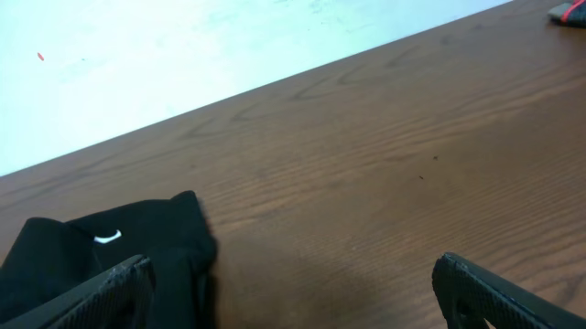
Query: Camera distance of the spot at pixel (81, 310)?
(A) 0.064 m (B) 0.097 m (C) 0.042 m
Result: (A) 0.064 m
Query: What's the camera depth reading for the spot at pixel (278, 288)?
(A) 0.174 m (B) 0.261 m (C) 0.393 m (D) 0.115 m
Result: (B) 0.261 m
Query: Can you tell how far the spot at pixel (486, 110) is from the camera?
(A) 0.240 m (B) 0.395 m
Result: (B) 0.395 m
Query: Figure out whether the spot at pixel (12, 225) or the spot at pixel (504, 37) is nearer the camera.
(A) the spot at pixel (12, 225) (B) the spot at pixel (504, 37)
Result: (A) the spot at pixel (12, 225)
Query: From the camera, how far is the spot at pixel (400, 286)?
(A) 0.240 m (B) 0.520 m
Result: (A) 0.240 m
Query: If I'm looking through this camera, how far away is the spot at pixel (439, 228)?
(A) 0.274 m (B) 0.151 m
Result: (A) 0.274 m
